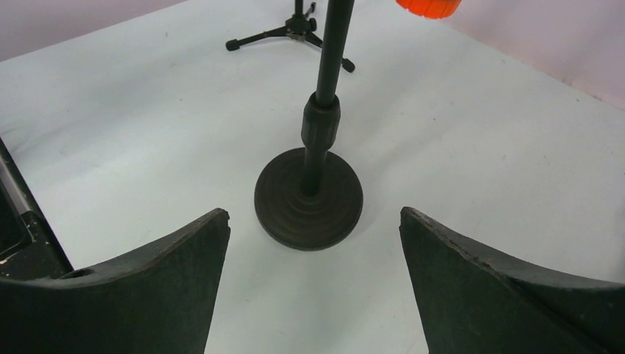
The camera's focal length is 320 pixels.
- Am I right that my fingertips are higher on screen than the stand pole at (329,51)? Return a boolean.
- False.
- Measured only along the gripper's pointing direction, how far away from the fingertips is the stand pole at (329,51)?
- 8.5cm in the pointing direction.
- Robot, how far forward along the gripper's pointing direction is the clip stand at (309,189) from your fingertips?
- About 10.2cm.
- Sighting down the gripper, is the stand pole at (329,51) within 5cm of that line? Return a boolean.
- true
